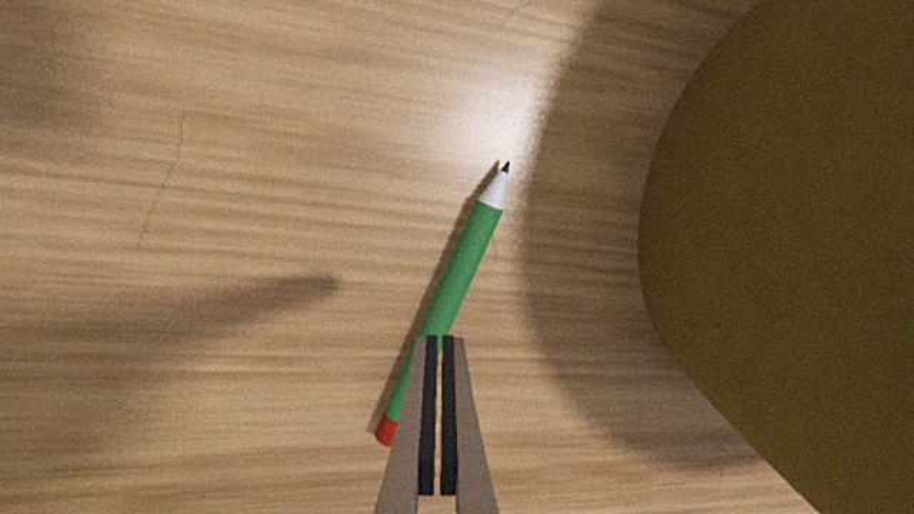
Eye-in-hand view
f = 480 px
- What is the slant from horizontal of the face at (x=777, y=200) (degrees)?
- 85 deg
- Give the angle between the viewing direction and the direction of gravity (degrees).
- 21 deg
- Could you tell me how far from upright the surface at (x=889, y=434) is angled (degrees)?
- 1 deg
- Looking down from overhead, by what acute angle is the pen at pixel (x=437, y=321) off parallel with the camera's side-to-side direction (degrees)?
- 66 deg
